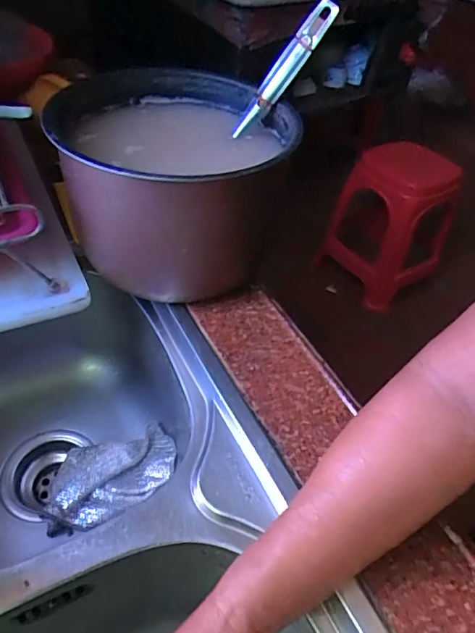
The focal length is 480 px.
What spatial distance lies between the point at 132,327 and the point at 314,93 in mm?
1429

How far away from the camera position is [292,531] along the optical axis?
292 mm

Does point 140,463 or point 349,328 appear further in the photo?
point 349,328

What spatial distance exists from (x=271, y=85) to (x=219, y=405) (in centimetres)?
31.7

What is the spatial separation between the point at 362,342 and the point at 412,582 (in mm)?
1695

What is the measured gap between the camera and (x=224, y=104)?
53.5cm

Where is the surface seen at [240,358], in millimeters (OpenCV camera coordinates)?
(2, 40, 454)

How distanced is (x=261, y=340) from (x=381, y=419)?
0.598ft

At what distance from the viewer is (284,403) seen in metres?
0.424

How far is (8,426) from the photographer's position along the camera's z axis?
1.899ft

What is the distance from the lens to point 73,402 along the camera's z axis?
0.617 m

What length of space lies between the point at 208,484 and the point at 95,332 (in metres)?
0.313

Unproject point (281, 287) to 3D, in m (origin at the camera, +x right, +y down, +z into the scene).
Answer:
(0.170, -0.111, 1.872)

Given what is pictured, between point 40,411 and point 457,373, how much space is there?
49.3cm

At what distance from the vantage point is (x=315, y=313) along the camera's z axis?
6.217 ft

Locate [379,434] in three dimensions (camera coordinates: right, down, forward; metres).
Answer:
(0.090, 0.075, 0.306)

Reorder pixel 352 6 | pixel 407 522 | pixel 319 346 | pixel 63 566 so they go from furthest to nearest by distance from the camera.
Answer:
pixel 319 346, pixel 352 6, pixel 63 566, pixel 407 522

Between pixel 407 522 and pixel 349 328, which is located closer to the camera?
pixel 407 522

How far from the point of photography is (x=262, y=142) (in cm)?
50.3

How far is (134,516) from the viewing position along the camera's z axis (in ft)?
1.172

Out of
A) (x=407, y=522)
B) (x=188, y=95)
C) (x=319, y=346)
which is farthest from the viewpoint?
(x=319, y=346)

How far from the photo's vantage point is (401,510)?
29.4 cm

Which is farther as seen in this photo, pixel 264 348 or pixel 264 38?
pixel 264 38
